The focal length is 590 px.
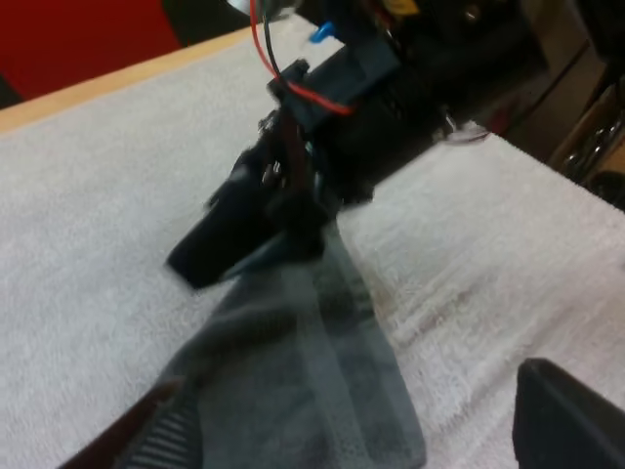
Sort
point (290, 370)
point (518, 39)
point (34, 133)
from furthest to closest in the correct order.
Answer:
point (34, 133)
point (290, 370)
point (518, 39)

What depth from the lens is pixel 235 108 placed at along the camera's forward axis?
646 millimetres

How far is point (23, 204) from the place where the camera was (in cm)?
51.7

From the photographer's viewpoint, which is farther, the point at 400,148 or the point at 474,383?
the point at 474,383

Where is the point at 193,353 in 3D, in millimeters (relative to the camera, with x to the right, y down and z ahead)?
(-98, 81, 446)

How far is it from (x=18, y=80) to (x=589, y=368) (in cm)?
87.1

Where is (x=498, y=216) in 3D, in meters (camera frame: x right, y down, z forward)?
(0.173, -0.029, 0.598)

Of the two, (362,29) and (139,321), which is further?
(139,321)

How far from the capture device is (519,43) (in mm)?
246

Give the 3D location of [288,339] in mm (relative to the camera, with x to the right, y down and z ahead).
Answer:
(-29, 73, 463)

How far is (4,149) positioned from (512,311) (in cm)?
48.3

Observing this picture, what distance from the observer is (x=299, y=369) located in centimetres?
44.7

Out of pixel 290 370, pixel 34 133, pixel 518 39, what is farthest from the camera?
pixel 34 133

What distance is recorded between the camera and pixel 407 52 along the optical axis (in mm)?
258

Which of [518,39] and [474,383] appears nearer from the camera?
[518,39]

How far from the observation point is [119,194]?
541mm

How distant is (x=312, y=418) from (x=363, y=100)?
0.806 feet

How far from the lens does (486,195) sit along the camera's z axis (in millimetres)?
616

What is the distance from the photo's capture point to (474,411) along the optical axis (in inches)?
17.44

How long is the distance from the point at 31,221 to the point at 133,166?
0.341ft

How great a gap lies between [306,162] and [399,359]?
0.854ft

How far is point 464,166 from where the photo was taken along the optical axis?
2.108 ft

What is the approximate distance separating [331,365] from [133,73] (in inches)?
16.02
